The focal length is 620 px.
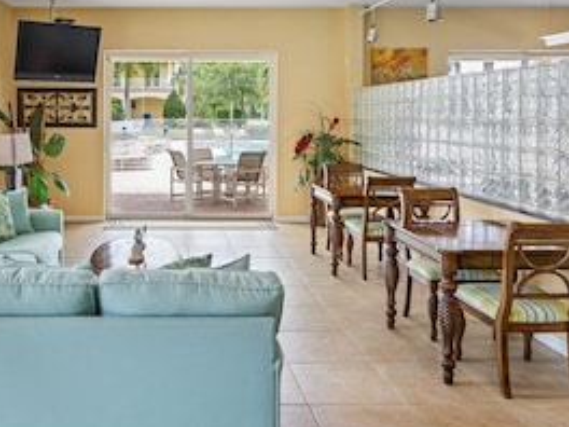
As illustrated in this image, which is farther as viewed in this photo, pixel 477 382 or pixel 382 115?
pixel 382 115

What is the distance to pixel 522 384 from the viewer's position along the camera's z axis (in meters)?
3.77

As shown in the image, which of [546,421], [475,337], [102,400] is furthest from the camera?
[475,337]

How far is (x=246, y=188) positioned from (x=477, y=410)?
4981 mm

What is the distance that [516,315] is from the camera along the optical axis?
348 centimetres

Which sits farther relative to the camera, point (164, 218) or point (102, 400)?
point (164, 218)

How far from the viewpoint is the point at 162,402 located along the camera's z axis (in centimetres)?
223

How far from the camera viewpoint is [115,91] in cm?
748

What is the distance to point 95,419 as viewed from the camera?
2.19m

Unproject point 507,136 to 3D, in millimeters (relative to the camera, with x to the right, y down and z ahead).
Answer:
(1501, -569, 4624)

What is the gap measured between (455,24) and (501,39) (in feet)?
1.95

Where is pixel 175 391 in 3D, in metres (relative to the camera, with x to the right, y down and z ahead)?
(-0.40, 0.61, 2.23)

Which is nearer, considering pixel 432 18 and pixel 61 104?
pixel 432 18

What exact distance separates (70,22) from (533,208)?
493 centimetres

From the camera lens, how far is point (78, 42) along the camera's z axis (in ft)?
21.5

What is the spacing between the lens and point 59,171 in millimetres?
7463

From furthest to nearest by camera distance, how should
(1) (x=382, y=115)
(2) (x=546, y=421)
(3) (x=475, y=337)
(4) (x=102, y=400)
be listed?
1. (1) (x=382, y=115)
2. (3) (x=475, y=337)
3. (2) (x=546, y=421)
4. (4) (x=102, y=400)

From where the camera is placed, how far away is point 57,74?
257 inches

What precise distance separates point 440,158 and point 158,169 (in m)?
3.76

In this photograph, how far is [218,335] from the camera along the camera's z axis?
2232 mm

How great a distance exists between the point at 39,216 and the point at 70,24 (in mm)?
2536

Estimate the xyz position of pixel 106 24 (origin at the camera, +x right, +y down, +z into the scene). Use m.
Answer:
(-2.24, -2.37, 7.24)

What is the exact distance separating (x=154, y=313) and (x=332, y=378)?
1.69m
